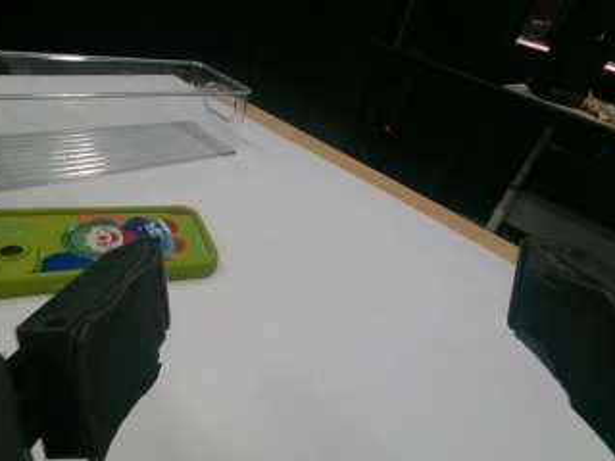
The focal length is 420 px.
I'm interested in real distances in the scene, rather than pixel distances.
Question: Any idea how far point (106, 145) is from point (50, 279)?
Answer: 0.159 meters

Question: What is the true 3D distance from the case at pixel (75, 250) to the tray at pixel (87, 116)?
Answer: Somewhere around 0.128 meters.

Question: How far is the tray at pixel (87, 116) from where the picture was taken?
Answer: The tray at pixel (87, 116) sits about 0.328 meters away.

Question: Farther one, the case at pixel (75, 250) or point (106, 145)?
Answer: The more distant is point (106, 145).

